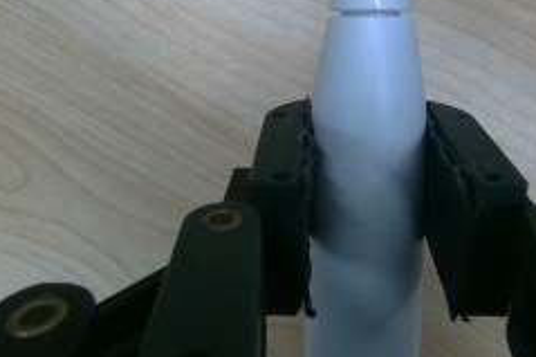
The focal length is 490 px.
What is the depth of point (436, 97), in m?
0.144
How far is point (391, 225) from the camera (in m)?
0.090
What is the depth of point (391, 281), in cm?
9.2
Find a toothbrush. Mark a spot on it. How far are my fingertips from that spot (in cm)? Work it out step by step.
Where the fingertips would meet: pixel (360, 138), depth ≈ 11.2 cm
Toothbrush: pixel (364, 328), depth ≈ 9.3 cm
Ahead = object depth - fingertip depth = 9.3 - 11.2 = -1.9 cm
Right of the fingertips ≈ -0.1 cm
Down from the fingertips ≈ 3.5 cm
Straight-line distance = √(ahead² + right² + down²) = √((-1.9)² + (-0.1)² + 3.5²) = 4.0 cm
